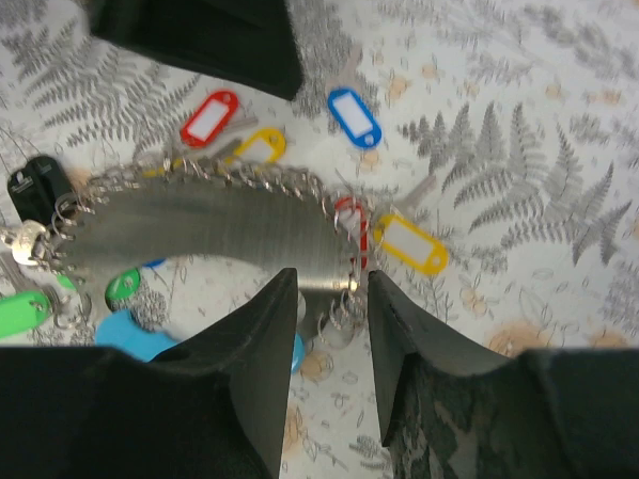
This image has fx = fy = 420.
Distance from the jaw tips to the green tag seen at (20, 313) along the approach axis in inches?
1.2 in.

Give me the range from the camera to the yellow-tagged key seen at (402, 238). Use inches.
10.1 in.

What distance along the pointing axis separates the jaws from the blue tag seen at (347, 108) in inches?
6.3 in.

